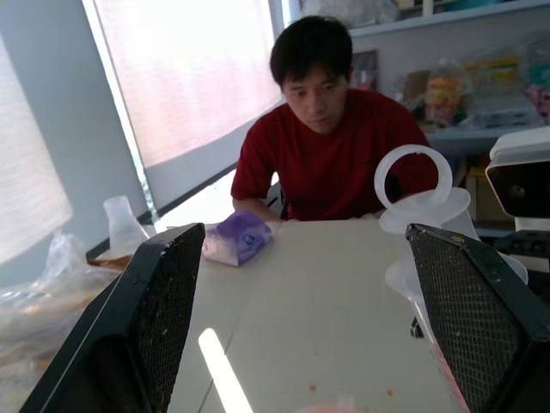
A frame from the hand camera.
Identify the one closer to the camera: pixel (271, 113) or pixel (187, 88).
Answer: pixel (271, 113)
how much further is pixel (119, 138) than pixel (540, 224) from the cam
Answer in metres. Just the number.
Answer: 0.852
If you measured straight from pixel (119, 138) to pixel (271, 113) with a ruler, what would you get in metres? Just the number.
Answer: 0.475
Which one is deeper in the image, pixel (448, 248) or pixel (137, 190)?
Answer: pixel (137, 190)
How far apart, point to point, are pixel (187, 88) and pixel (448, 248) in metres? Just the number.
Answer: 1.352
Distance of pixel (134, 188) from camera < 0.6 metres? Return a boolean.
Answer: False
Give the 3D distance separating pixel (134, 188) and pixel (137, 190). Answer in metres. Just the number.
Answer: 0.019
